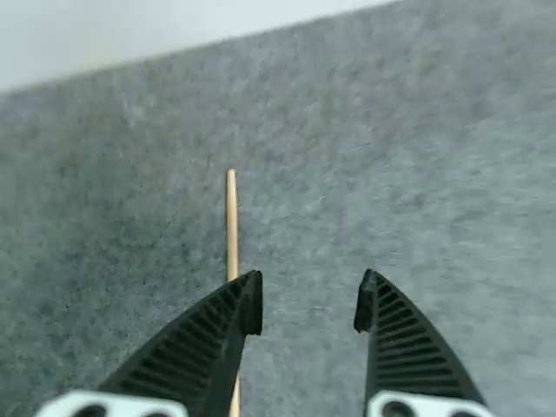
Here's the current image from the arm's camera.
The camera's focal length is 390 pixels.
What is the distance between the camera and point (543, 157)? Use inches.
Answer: 9.0
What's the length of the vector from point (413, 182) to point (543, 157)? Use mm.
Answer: 75
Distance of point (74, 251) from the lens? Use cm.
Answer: 24.8
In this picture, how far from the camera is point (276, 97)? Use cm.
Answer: 26.3
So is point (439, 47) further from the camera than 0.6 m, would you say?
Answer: no
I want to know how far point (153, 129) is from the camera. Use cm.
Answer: 26.7
